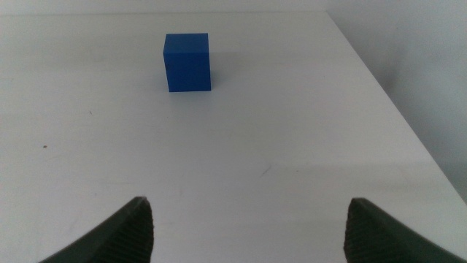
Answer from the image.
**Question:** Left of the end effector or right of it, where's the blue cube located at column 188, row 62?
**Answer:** left

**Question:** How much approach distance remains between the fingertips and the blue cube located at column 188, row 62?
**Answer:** 0.274 meters

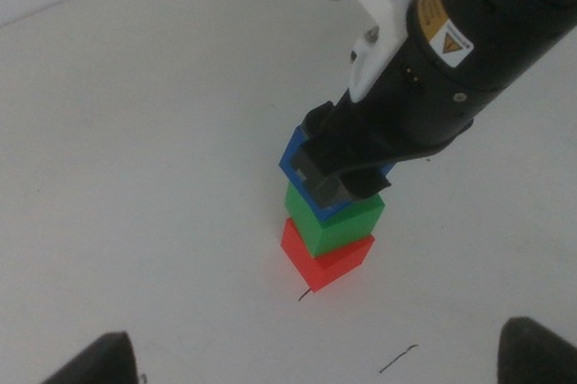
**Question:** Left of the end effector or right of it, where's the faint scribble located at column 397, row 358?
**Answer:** right

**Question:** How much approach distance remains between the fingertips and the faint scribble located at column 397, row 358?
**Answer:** 0.288 meters

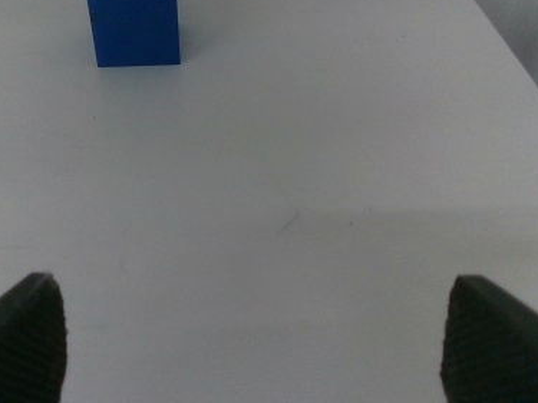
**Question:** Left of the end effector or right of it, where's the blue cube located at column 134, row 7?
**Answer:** left

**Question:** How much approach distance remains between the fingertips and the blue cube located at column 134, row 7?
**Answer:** 0.273 meters

